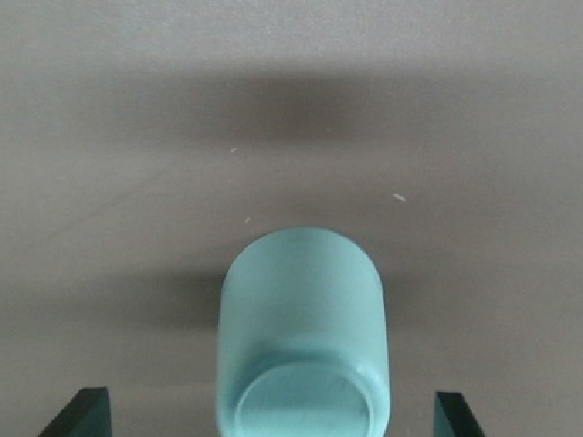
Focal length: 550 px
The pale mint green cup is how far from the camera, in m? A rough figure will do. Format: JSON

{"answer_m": 0.17}

